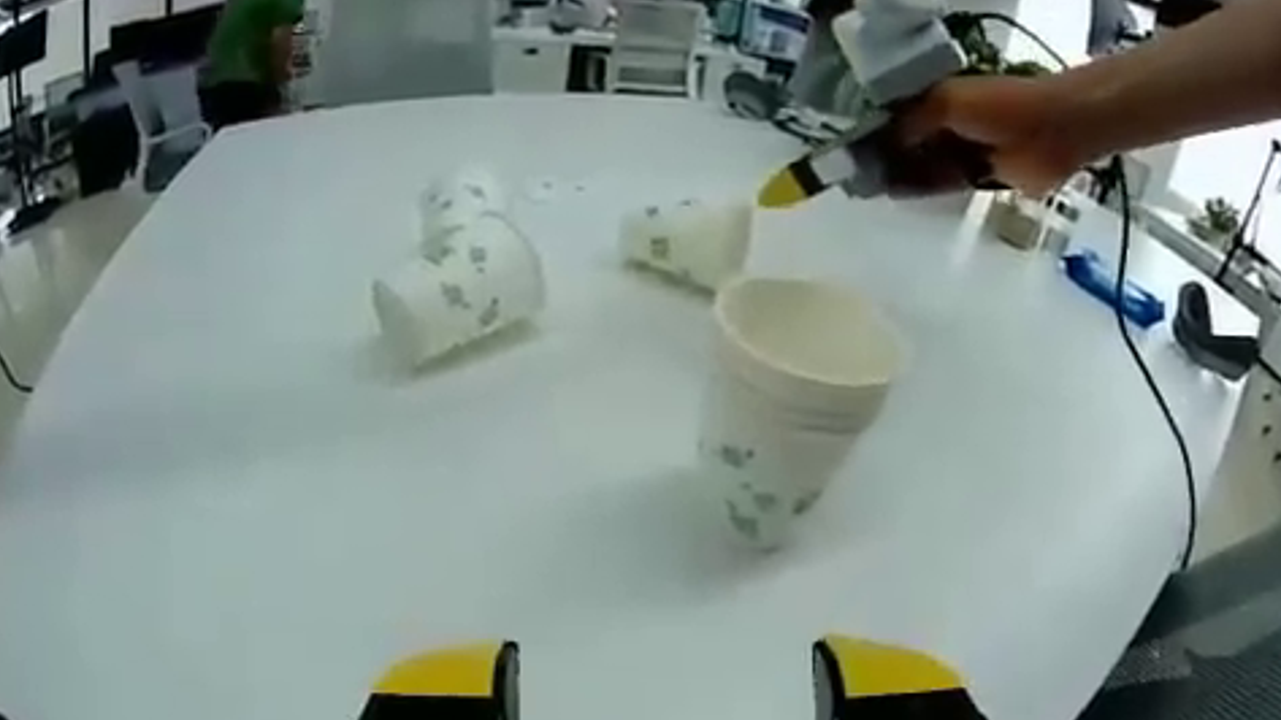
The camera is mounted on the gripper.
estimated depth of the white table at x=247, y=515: 217 mm.
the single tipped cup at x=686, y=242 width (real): 65 mm.
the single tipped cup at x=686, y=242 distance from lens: 419 mm.
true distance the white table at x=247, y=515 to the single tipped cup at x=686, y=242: 341 mm.
